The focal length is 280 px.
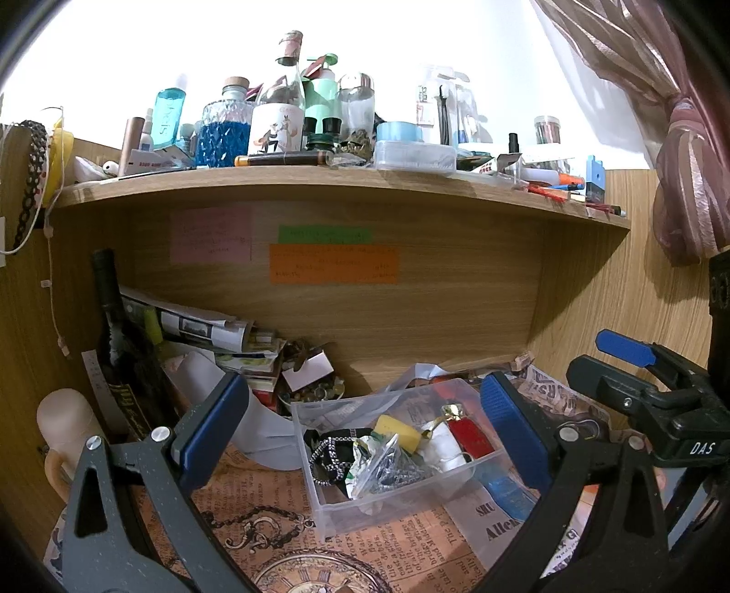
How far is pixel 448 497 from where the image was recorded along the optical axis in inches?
9.74

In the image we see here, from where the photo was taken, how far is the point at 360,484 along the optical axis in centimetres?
21.8

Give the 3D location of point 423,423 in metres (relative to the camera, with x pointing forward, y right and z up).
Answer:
(0.402, 0.092, -0.201)

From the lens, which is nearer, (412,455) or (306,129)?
(412,455)

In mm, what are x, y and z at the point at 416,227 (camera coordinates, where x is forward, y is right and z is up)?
(443, 84, 111)

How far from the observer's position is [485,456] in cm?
24.1

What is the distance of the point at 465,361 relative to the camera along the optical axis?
1.747 ft

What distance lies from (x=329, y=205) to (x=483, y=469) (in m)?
0.411

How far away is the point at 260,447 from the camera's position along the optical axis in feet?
1.036

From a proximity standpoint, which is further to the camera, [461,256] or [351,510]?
[461,256]

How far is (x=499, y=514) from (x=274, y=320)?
0.430 meters

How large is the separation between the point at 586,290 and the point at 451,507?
408 millimetres

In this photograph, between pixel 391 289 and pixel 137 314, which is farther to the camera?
pixel 391 289

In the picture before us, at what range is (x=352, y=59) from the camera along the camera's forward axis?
1.182 ft

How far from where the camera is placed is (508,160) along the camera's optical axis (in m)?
0.205

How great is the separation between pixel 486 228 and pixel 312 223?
11.90 inches

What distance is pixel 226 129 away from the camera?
20.8cm

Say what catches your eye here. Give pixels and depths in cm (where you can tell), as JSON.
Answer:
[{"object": "red pouch", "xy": [470, 436], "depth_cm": 29.1}, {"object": "black-white cord", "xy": [326, 456]}, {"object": "yellow sponge", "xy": [394, 428], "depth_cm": 27.3}, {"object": "dark bottle", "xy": [121, 356]}, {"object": "clear plastic bin", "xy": [411, 495]}]
